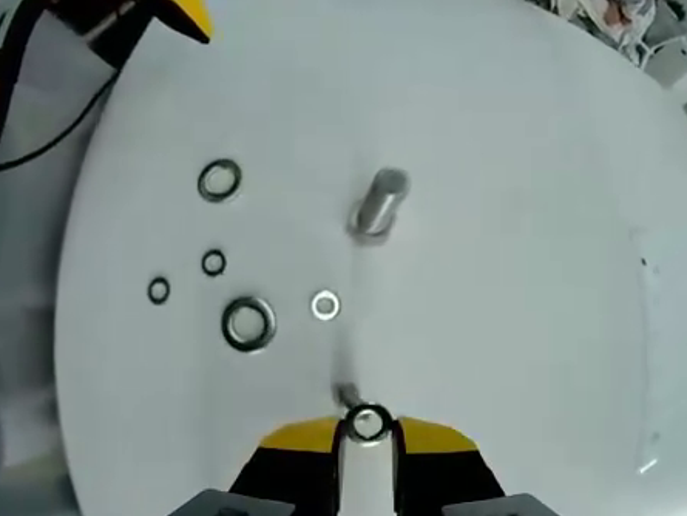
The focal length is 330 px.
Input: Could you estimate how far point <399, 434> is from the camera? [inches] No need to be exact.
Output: approximately 4 in
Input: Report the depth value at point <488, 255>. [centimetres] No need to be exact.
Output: approximately 23 cm
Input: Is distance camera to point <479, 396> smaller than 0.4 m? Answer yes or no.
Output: yes
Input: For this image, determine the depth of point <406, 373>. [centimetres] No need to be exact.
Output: approximately 20 cm
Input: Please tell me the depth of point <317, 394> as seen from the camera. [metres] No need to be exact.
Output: approximately 0.19 m
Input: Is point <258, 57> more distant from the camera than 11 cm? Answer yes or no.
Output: yes
